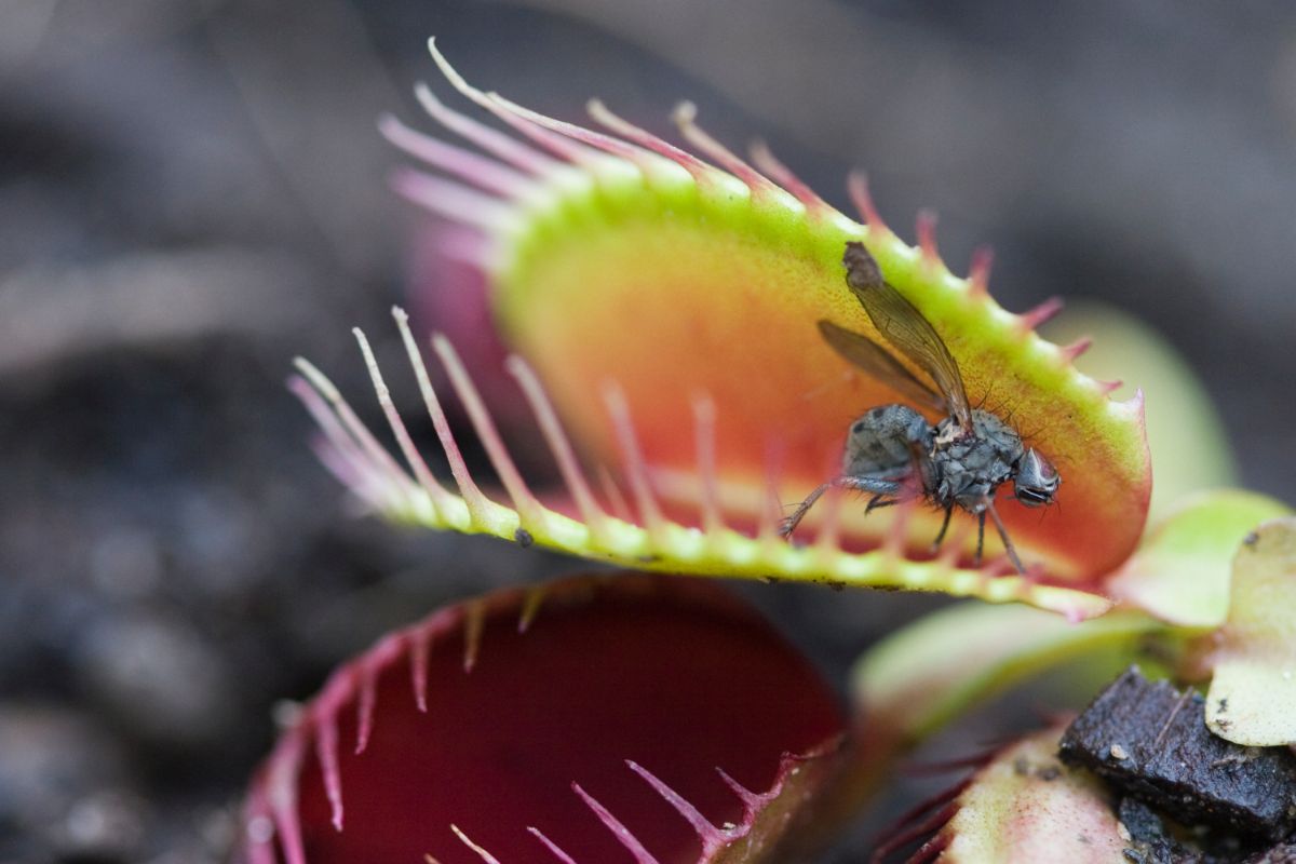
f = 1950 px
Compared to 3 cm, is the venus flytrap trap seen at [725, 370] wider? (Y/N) N.
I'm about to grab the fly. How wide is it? About 0.7 cm.
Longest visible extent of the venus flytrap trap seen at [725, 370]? About 2.5 cm.
